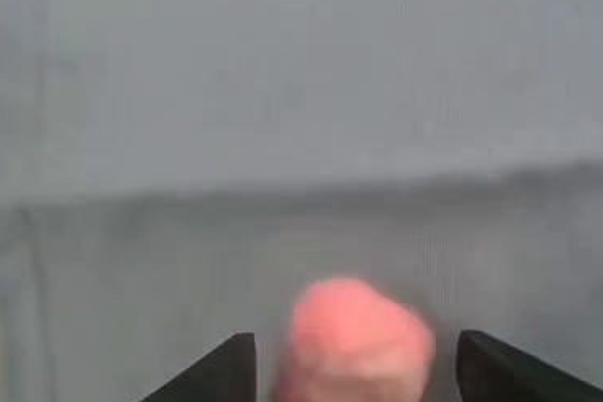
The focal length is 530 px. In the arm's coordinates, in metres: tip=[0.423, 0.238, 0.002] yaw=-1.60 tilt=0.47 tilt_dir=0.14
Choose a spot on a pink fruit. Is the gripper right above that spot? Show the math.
Pink fruit: pixel (354, 368)
Where the gripper would land: (358, 349)
Error right in the picture ≈ -0.001 m
Error up in the picture ≈ -0.004 m
Picture right, in the arm's axes = (cos(yaw), sin(yaw)) = (cos(-1.60), sin(-1.60)) = (-0.029, -1.000)
Picture up, in the arm's axes = (-sin(yaw), cos(yaw)) = (1.000, -0.029)
Move = error right × picture right + error up × picture up = -0.001 × (-0.029, -1.000) + (-0.004) × (1.000, -0.029) = (-0.004, 0.001) m
Target = tip + move = (0.423, 0.238) + (-0.004, 0.001) = (0.419, 0.239) m
Distance to move = √((-0.004)² + 0.001²) = 0.004 m
Lined up (within 0.02 m)? 0.004 < 0.02, so yes
